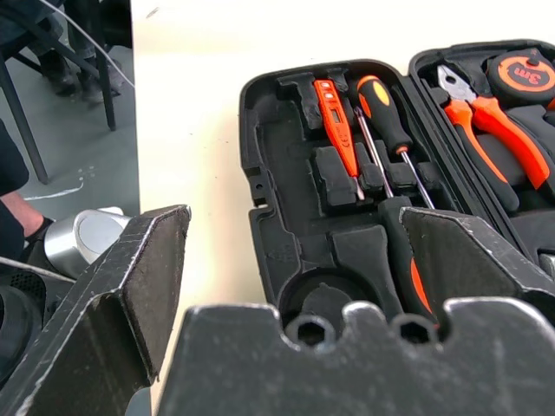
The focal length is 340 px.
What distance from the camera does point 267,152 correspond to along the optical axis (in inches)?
10.99

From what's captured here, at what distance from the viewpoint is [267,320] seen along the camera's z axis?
0.049m

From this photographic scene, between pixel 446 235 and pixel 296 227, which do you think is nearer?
pixel 446 235

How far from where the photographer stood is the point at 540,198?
232 millimetres

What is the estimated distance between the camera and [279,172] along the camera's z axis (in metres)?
0.269

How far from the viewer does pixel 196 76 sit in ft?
1.154

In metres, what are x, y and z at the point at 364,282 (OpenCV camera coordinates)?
(0.053, 0.045, 0.202)

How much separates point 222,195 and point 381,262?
130mm

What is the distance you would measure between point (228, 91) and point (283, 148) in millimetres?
99

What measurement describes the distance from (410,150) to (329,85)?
92 mm

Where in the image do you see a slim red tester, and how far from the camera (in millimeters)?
[334, 122], 272 millimeters

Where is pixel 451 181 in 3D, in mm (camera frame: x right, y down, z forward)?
(120, -16, 234)

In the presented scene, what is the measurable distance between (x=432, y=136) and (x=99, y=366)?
25.6cm

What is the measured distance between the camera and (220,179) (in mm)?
278

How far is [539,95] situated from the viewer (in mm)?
273

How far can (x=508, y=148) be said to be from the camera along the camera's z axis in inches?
10.04

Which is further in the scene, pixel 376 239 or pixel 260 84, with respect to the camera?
pixel 260 84
